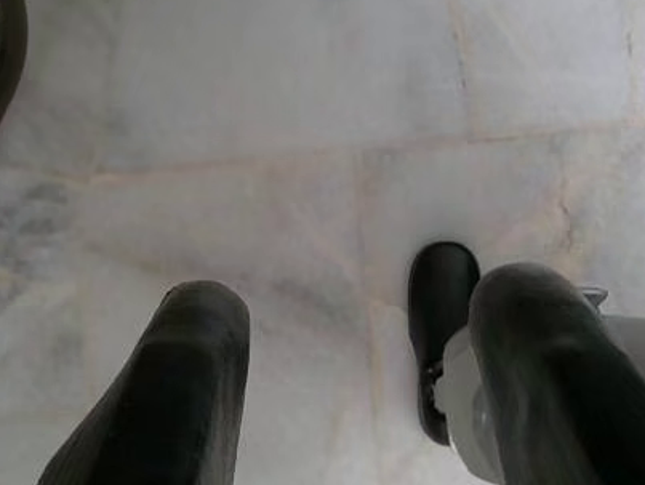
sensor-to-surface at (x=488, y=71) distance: 0.603 meters
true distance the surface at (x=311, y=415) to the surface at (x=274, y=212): 0.206 meters
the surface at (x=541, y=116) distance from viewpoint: 0.608 meters
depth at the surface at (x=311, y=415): 0.637 meters
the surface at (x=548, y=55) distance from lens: 0.598 meters
